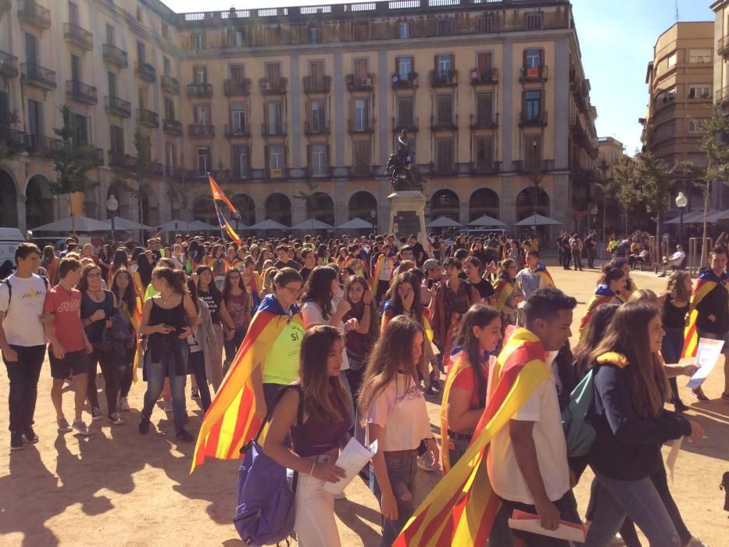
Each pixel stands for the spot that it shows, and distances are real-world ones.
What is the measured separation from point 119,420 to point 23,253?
2002mm

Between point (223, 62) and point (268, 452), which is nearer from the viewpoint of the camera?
point (268, 452)

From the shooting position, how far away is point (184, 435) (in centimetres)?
624

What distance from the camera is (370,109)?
140 feet

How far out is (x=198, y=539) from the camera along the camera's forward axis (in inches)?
169

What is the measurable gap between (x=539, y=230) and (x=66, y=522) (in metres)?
41.7

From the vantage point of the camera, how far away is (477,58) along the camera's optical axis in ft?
136

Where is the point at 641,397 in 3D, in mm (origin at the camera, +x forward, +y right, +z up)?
(2930, 1242, -556)

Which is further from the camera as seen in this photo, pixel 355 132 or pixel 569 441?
pixel 355 132

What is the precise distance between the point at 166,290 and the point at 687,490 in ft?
15.3

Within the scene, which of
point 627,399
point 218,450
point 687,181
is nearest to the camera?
point 627,399

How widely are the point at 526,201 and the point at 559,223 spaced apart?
5921 millimetres

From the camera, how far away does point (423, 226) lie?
25.3 metres

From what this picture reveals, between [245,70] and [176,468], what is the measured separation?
42.1m

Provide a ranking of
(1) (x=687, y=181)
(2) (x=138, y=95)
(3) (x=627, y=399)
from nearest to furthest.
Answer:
(3) (x=627, y=399) → (2) (x=138, y=95) → (1) (x=687, y=181)

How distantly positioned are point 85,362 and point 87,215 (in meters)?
30.1

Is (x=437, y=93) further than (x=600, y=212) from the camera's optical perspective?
No

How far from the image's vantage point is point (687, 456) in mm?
5590

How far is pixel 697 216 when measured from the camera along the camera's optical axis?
32999 mm

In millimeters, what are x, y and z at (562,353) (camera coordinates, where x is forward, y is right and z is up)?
(3758, 1143, -461)

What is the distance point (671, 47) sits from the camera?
52718mm

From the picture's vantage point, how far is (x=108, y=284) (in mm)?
11024

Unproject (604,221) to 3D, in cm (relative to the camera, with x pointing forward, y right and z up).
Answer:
(4831, 1776, 385)
